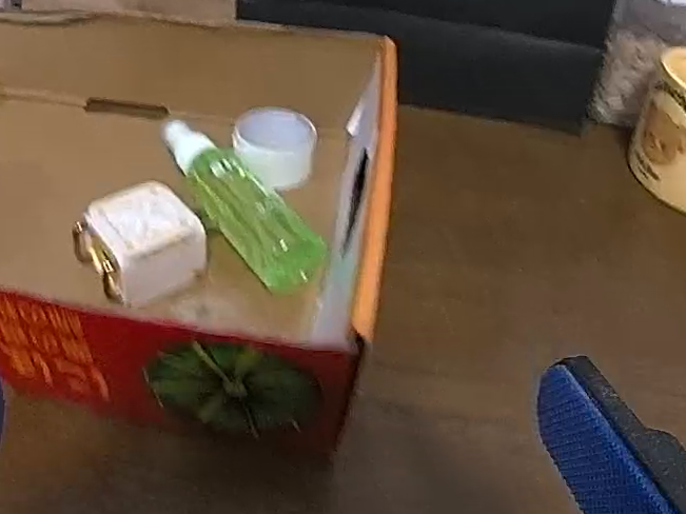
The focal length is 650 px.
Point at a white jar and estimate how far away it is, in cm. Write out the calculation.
Position in the image: (277, 142)
Endpoints: (247, 112), (309, 174)
Size in the image = √((309 − 247)² + (174 − 112)²) = 88 px
True size ≈ 5.0 cm
Distance from the camera = focal length × true size ÷ size in the image = 650 × 5.0 ÷ 88 = 36.9 cm
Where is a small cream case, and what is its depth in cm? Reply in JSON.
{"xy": [145, 242], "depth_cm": 26.4}
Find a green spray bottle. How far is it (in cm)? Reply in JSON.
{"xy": [251, 211], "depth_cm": 29.1}
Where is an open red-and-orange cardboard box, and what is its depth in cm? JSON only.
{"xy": [30, 316], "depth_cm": 19.7}
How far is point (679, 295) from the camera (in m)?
0.288
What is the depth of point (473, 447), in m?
0.223
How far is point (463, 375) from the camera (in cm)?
25.3
